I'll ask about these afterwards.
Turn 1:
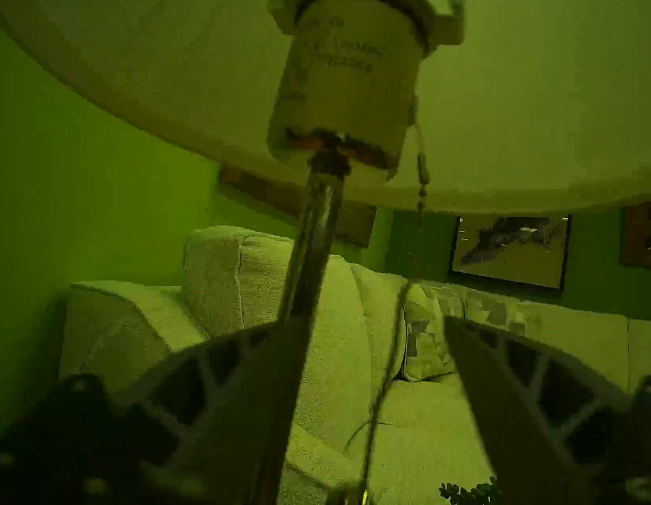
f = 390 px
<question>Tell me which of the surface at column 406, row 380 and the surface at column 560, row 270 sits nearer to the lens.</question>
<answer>The surface at column 406, row 380</answer>
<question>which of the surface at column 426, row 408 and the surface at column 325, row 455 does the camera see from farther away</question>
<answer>The surface at column 426, row 408</answer>
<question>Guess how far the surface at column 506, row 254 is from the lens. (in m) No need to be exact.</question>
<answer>2.5 m</answer>
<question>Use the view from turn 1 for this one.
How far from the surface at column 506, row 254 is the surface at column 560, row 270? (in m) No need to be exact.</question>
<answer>0.4 m</answer>
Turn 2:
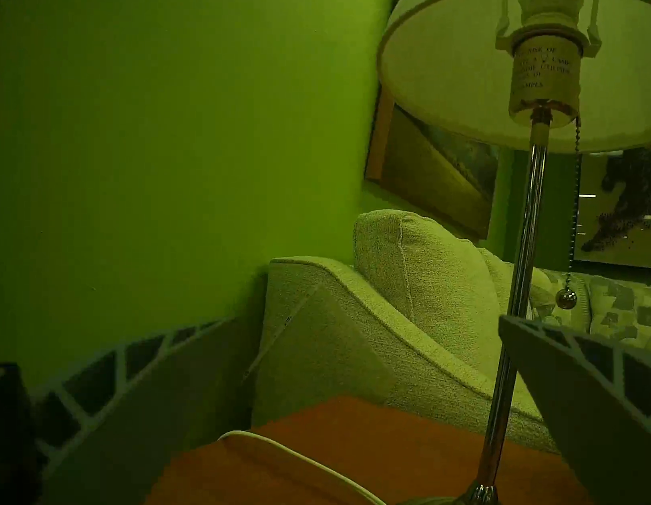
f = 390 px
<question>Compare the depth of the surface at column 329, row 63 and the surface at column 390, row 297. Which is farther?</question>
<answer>The surface at column 329, row 63</answer>
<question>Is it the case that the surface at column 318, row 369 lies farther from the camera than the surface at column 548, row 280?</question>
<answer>No</answer>
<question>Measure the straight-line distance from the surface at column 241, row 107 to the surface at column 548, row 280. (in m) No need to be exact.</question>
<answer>1.6 m</answer>
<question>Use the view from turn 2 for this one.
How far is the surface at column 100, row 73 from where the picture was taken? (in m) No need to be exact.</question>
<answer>0.5 m</answer>
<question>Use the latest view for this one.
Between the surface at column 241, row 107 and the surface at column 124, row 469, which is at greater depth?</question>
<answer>The surface at column 241, row 107</answer>
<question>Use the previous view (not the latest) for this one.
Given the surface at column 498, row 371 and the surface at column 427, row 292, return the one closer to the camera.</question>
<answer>The surface at column 498, row 371</answer>
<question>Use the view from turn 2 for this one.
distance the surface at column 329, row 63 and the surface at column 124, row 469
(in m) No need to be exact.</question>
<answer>1.0 m</answer>
